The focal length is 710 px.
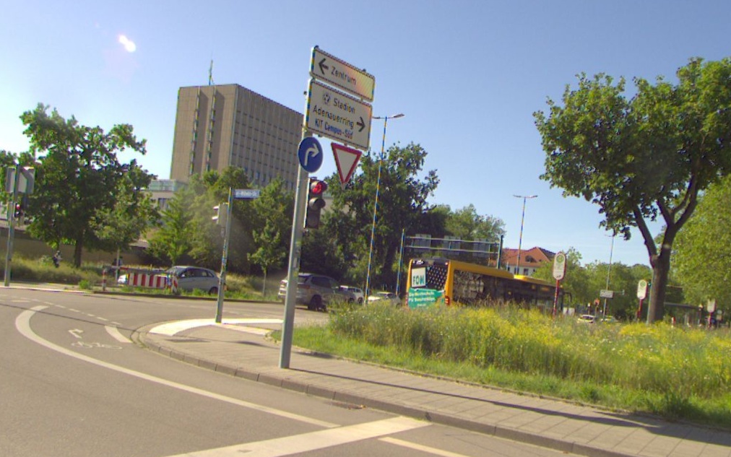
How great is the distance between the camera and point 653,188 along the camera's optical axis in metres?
24.4

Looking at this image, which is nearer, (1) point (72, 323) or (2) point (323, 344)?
(2) point (323, 344)

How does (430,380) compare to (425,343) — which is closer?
(430,380)

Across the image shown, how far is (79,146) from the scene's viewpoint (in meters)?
56.4

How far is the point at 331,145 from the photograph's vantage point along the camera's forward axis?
41.0 feet

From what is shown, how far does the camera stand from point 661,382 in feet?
40.6

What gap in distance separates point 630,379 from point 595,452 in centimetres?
476

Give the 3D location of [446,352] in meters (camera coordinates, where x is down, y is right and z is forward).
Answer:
(2.47, 1.66, 14.52)

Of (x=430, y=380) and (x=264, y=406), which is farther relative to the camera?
(x=430, y=380)

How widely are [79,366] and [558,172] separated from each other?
2011cm

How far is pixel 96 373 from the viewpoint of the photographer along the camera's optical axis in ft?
32.9

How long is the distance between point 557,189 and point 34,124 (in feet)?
129

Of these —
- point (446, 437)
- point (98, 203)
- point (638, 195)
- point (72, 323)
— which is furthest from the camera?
point (98, 203)

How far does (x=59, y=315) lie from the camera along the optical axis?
17047 mm

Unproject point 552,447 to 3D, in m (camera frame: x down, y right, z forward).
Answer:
(2.59, 2.30, 8.56)

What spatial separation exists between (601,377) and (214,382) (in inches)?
278

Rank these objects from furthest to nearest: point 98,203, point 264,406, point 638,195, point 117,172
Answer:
point 117,172
point 98,203
point 638,195
point 264,406

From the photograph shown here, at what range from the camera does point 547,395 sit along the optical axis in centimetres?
1168

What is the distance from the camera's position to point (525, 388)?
12.0 m

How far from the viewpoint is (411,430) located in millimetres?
8644

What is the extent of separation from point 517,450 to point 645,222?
20.8m

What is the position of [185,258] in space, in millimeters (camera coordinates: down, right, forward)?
(3075, -18928, 74897)

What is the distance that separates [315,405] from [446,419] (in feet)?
5.88
